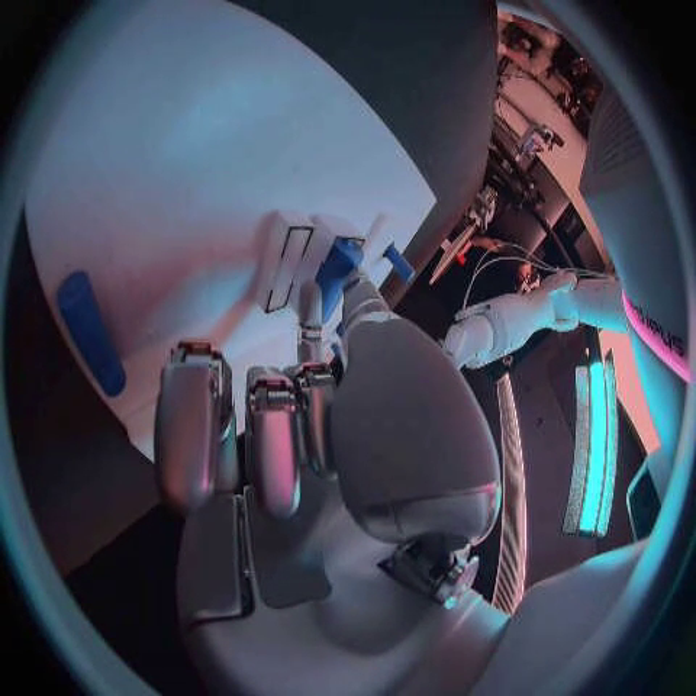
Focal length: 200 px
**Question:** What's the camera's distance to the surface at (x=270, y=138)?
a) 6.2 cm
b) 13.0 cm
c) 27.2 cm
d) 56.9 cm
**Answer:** a

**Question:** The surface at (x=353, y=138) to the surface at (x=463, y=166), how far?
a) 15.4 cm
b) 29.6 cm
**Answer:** b

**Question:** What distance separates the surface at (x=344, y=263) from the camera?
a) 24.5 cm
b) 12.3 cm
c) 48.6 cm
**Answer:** b

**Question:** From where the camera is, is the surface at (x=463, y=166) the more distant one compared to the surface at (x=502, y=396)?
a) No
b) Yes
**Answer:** a

